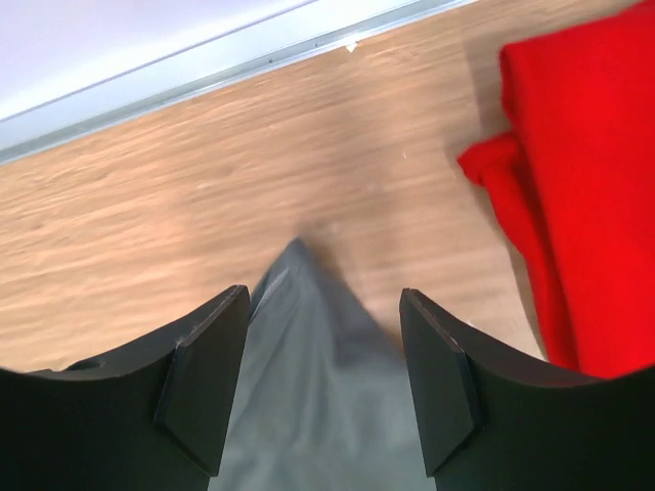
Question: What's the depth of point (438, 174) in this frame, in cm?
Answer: I'd estimate 22.8 cm.

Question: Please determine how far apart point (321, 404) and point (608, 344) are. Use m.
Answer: 0.165 m

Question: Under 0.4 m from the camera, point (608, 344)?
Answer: Yes

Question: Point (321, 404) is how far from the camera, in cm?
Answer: It's roughly 26.1 cm from the lens.

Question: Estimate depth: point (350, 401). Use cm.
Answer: About 25.6 cm from the camera.

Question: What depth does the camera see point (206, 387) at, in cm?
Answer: Roughly 9.4 cm.

